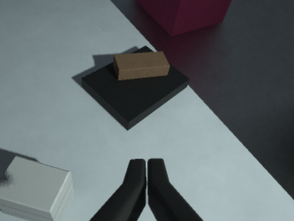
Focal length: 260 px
Depth comparison between the block seen at (33, 191) and the box seen at (140, 65): which is farther? -> the box
What's the depth to the surface at (83, 158)? -> about 31.6 cm
Of the surface at (252, 182) and the surface at (262, 24), which one is farther from the camera? -> the surface at (262, 24)
Give me the direct distance from the surface at (252, 182) to the box seen at (140, 65). -> about 22.2 cm
I'm wondering how far the surface at (50, 183) is from the block seen at (33, 191). -> about 1.5 cm
i need the depth for the surface at (262, 26) -> about 205.5 cm
